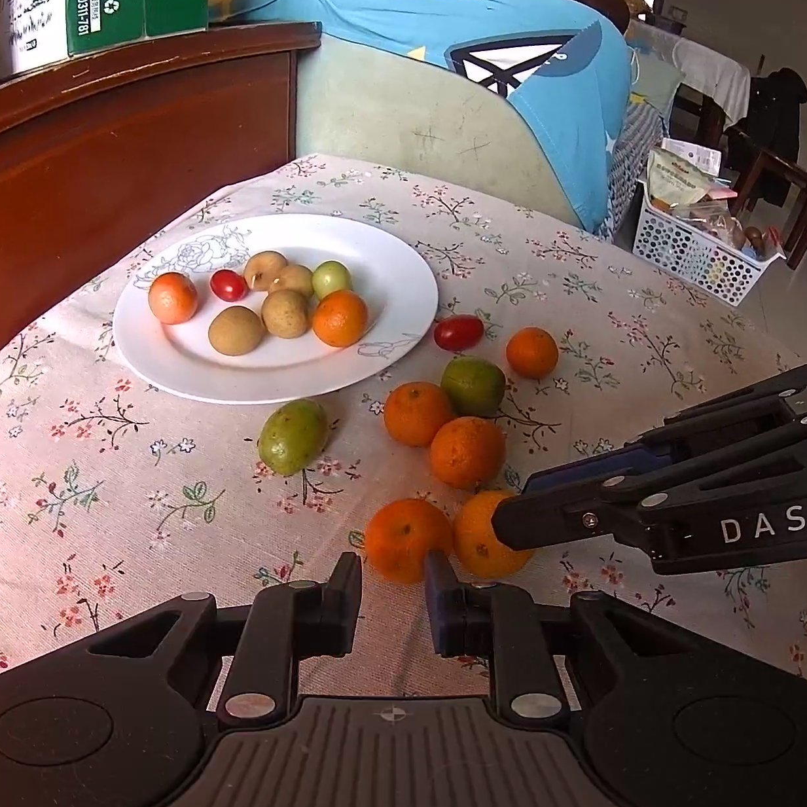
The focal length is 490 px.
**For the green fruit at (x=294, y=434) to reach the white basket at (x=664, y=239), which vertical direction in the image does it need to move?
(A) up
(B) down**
A

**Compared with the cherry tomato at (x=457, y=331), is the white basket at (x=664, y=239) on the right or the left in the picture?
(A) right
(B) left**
A

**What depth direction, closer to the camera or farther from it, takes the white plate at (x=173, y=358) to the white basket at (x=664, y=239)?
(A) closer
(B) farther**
B

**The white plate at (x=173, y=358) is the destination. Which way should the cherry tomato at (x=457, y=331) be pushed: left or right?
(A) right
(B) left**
B

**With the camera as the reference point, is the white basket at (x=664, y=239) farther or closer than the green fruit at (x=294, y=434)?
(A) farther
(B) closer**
A

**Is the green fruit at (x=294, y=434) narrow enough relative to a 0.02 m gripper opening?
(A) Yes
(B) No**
B

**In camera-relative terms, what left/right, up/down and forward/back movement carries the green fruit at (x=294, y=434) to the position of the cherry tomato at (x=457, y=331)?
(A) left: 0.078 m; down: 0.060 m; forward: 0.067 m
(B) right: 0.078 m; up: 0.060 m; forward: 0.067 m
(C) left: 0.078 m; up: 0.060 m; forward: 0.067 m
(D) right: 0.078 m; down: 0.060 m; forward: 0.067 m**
B

